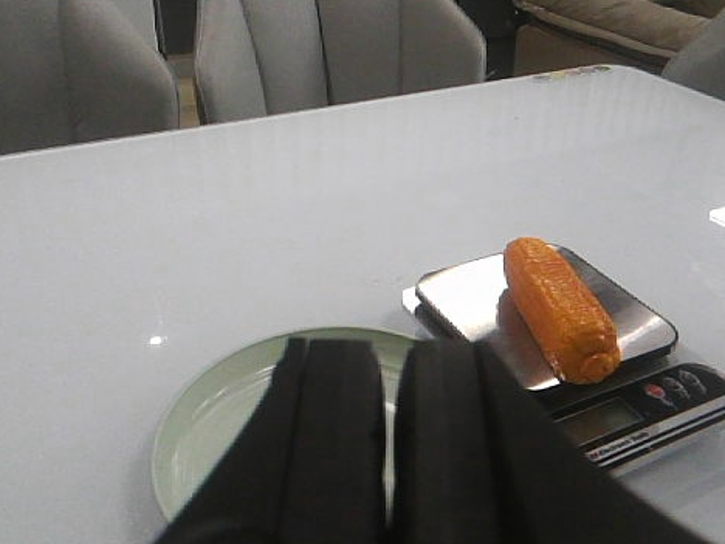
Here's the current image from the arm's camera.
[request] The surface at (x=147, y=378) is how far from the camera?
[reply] About 516 millimeters.
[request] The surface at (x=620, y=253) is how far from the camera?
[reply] About 658 millimeters.
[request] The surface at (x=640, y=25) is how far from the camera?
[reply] About 1654 millimeters.
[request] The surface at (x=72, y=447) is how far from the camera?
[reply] About 465 millimeters.
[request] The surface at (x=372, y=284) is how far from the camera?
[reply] About 613 millimeters.
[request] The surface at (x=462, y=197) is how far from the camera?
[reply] About 745 millimeters.
